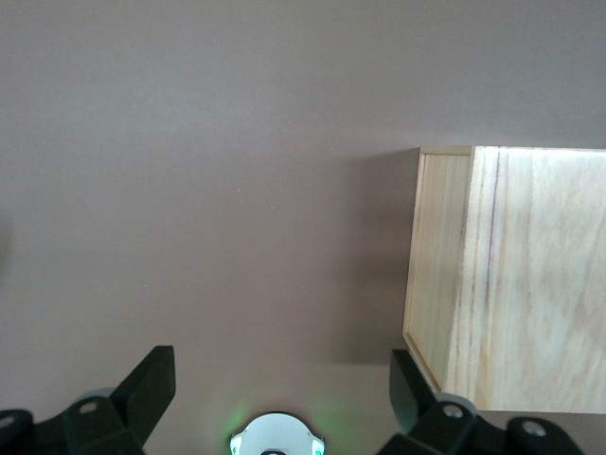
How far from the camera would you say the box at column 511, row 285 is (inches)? 17.6 in
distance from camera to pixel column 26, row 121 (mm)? 624 mm
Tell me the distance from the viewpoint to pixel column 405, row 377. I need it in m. 0.126 m
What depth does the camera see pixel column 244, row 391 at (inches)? 28.4 in
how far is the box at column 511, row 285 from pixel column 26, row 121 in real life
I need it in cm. 79.5 cm
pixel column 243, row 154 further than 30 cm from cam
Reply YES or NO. YES
